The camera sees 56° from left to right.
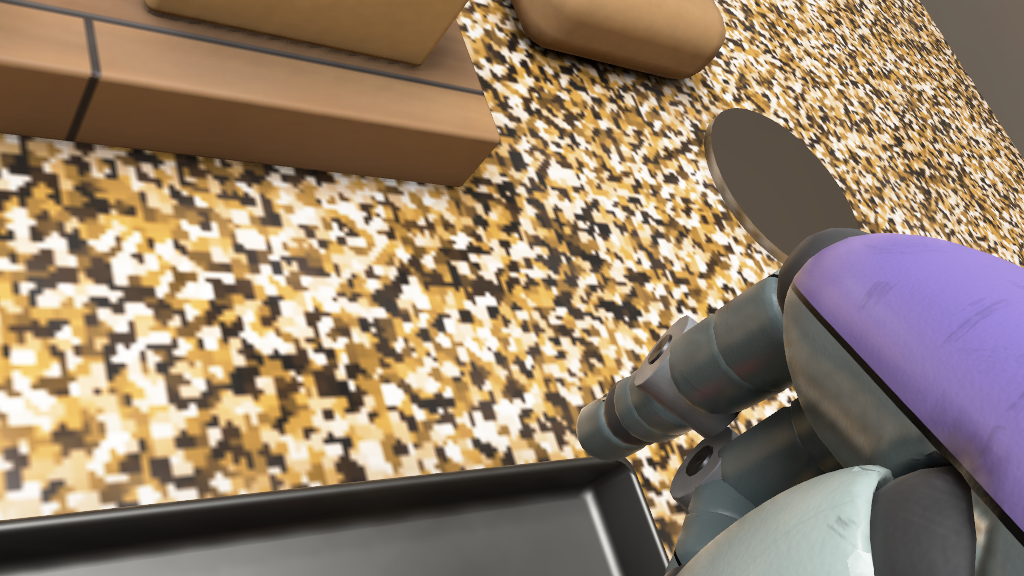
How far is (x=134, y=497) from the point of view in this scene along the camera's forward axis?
0.219 meters

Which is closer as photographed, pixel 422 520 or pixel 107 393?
pixel 107 393

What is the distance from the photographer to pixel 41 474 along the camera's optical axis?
211 mm

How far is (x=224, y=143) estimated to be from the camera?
27.9 cm

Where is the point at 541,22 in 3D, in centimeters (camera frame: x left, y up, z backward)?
(-1.2, 11.0, -40.0)

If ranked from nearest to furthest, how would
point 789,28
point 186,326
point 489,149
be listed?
point 186,326, point 489,149, point 789,28

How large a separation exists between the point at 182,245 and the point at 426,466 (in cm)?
9.0

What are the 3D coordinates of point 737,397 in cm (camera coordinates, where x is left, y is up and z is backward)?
(-3.6, -1.7, -15.2)

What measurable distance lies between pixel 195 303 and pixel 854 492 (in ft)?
0.681

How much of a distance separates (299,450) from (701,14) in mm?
288

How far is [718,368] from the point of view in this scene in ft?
0.489

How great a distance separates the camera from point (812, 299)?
112 millimetres

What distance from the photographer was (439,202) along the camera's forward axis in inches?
13.00

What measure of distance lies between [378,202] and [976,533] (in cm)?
25.8

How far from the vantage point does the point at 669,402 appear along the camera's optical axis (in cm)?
16.6

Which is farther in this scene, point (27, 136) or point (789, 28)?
point (789, 28)

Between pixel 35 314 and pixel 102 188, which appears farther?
pixel 102 188

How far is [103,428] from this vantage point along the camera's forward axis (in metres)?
0.224

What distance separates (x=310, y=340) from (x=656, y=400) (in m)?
0.130

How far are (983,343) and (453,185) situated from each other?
10.29 inches

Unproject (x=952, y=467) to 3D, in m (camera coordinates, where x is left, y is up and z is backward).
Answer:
(-0.038, -0.016, -0.084)

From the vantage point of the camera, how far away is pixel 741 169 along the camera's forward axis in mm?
453

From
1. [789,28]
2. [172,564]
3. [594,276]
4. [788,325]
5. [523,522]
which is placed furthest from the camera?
[789,28]
